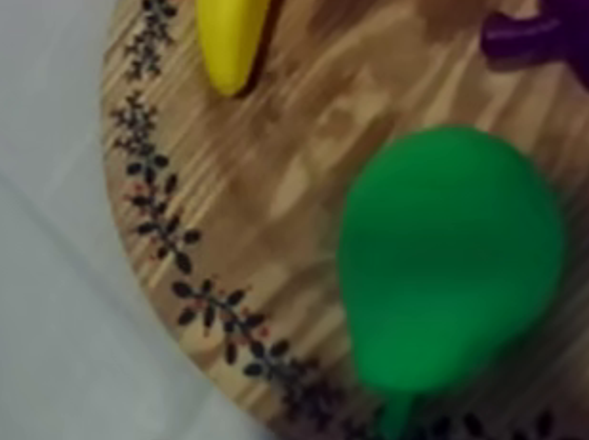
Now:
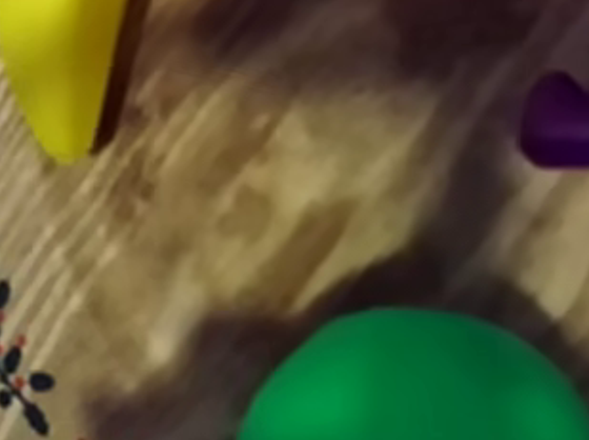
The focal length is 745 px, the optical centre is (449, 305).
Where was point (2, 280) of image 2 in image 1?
[173, 175]
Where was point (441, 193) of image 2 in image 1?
[449, 103]
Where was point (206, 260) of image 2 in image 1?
[309, 153]
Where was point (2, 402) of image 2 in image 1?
[160, 255]
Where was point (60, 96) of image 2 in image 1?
[230, 50]
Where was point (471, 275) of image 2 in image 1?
hidden
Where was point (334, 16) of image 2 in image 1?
[388, 15]
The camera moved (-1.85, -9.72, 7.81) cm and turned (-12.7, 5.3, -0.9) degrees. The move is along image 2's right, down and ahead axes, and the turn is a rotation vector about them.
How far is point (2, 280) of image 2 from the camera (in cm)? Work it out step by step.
Match in image 1: (173, 175)
Lens distortion: too large to triangulate
Depth by eye ~ 15.0 cm
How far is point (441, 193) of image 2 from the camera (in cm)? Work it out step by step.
Match in image 1: (449, 103)
Lens distortion: too large to triangulate
Depth by eye ~ 14.2 cm
